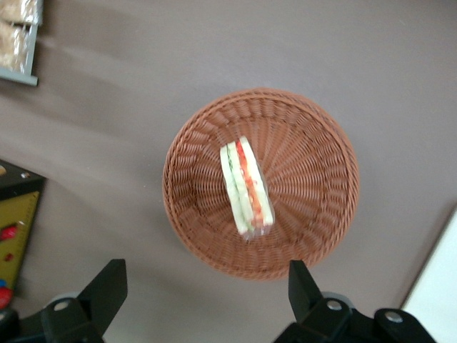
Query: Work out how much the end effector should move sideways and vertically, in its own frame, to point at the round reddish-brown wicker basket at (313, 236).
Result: The gripper should go 5.8 inches to the right and 3.6 inches down.
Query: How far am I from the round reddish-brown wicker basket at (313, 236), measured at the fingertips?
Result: The gap is 12.5 inches.
